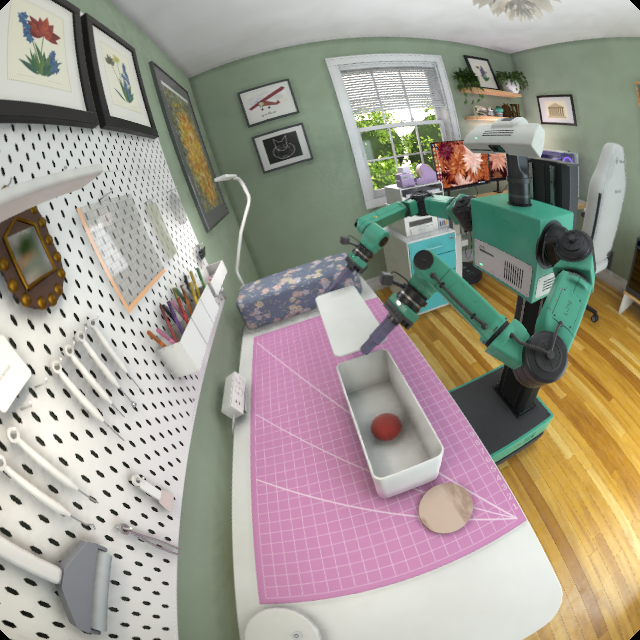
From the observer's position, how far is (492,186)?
6.941 ft

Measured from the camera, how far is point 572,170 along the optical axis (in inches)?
14.85

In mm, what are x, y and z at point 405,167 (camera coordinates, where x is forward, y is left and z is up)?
(1651, -615, 1097)

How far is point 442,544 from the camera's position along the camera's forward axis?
0.336 m

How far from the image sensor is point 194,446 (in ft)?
1.798

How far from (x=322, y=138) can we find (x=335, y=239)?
858 mm

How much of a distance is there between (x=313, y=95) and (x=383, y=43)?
2.738ft

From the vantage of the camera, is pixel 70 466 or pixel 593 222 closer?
pixel 70 466

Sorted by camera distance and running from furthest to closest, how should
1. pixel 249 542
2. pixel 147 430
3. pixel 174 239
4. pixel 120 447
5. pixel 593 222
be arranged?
pixel 593 222 → pixel 174 239 → pixel 249 542 → pixel 147 430 → pixel 120 447

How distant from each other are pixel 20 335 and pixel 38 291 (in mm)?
62

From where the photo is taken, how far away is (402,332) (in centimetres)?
86.9

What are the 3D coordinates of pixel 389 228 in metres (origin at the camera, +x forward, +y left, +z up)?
(2.008, -0.554, 0.729)

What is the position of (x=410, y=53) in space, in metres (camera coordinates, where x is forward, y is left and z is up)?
(1.377, -0.768, 2.261)

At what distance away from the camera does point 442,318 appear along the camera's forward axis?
1917 mm

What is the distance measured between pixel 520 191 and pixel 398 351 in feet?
1.891

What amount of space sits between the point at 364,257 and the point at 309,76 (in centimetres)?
178.4

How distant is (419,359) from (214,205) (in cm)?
132.2

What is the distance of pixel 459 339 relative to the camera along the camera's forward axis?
5.529 feet

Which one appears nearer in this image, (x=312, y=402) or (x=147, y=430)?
(x=147, y=430)

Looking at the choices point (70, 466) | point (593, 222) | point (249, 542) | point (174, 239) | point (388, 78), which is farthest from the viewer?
point (388, 78)

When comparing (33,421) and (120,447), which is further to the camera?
(120,447)

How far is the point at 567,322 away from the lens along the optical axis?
325mm

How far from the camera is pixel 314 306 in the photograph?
1120 mm
